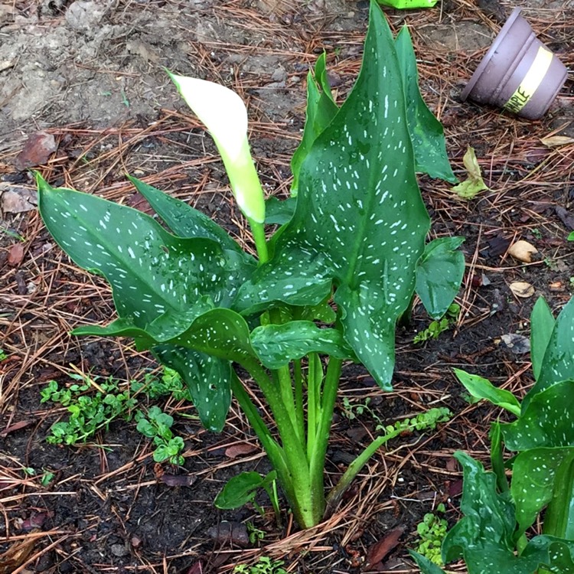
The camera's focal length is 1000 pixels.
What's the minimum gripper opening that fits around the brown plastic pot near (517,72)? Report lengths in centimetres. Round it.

14

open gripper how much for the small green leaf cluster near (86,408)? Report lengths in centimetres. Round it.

9

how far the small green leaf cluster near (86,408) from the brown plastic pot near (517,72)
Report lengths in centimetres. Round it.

74

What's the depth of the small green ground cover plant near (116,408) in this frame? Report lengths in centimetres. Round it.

109

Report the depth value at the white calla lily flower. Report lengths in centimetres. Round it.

81

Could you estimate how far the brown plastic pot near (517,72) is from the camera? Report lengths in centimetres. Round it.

137

